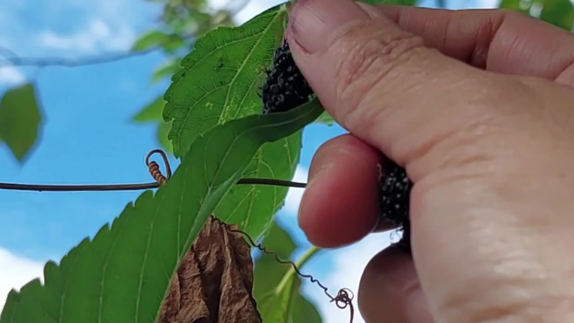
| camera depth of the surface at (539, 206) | 17 cm |
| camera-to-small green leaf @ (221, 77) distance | 24 cm |
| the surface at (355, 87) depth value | 19 cm |
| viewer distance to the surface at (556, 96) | 18 cm |
